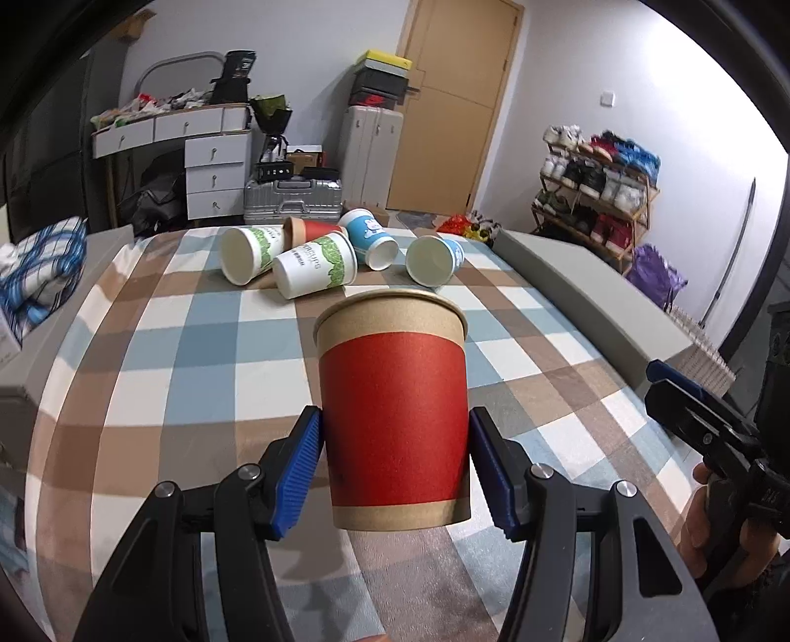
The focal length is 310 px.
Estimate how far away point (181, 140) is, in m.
1.008
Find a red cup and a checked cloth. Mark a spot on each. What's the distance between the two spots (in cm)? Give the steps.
Red cup: at (390, 348), depth ≈ 10.3 cm
Checked cloth: at (179, 371), depth ≈ 22.0 cm
Offset across the image ≈ 19.3 cm
Depth offset = 22.0 - 10.3 = 11.7 cm
Total distance = sqrt(offset across the image^2 + depth offset^2) = sqrt(19.3^2 + 11.7^2) = 22.6 cm
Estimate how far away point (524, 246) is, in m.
0.541
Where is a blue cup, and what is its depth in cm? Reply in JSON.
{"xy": [374, 246], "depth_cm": 39.9}
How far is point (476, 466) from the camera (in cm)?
10.0
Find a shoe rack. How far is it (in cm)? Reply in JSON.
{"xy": [640, 219], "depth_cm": 100.2}
